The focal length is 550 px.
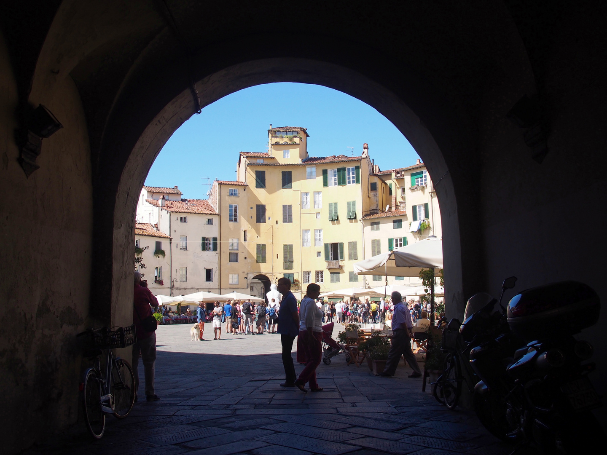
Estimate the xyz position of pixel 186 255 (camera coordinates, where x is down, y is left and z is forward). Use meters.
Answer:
(2.33, 9.90, 46.75)

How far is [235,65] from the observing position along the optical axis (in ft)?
19.5

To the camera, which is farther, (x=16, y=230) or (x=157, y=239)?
(x=157, y=239)

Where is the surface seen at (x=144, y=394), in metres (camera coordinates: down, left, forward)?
(2.15, 2.04, 7.12)

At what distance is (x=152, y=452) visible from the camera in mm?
4051

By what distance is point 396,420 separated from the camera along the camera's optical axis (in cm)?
514

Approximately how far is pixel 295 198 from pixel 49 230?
43.6 meters

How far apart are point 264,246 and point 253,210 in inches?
131

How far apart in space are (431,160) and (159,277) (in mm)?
41685

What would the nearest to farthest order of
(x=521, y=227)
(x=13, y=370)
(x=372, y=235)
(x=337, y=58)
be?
(x=13, y=370)
(x=521, y=227)
(x=337, y=58)
(x=372, y=235)

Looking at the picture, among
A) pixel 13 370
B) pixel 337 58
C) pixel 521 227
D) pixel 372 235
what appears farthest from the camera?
pixel 372 235

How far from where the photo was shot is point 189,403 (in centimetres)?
631

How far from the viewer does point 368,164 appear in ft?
158

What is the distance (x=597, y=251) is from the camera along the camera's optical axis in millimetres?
3657

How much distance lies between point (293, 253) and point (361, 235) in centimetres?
607

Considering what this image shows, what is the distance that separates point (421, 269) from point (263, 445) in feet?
29.5

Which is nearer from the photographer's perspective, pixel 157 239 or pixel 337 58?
pixel 337 58

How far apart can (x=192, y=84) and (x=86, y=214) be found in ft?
5.69

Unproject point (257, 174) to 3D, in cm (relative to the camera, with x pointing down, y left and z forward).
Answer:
(-469, 402, 4878)

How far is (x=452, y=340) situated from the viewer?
586cm

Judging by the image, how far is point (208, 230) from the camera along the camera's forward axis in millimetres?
47753

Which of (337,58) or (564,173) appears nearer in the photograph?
(564,173)

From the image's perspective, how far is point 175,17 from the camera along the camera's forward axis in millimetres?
5176
